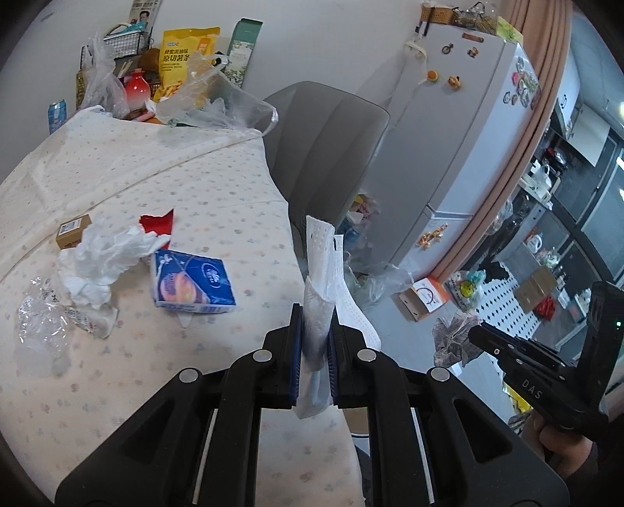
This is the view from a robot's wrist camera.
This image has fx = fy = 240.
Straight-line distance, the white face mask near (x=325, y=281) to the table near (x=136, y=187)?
33.4 centimetres

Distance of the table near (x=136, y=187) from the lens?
28.0 centimetres

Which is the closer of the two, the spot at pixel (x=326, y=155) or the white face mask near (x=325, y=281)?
The white face mask near (x=325, y=281)

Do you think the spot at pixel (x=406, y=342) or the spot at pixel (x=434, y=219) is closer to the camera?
The spot at pixel (x=434, y=219)

